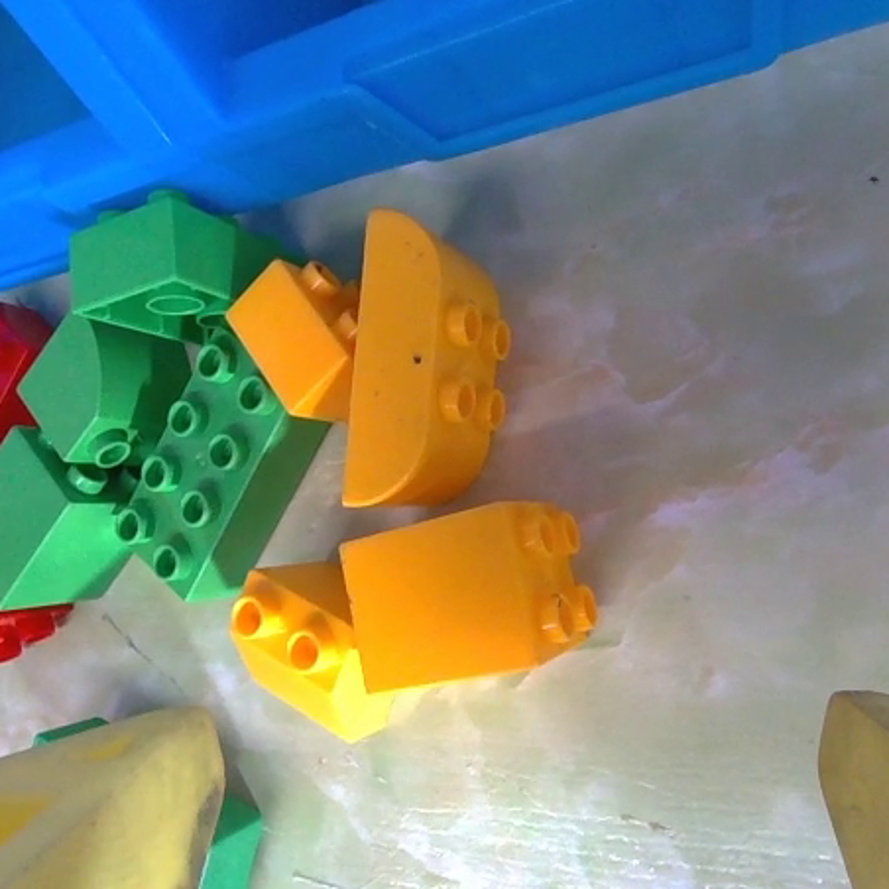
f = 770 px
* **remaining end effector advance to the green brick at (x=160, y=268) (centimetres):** 9.5
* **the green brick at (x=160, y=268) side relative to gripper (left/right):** left
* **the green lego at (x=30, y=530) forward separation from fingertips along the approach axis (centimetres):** 10.0
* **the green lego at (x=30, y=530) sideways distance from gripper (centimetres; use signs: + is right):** -12.5
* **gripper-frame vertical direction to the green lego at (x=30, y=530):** down
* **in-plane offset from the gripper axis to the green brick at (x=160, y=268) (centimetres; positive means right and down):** [-7.6, -3.6]
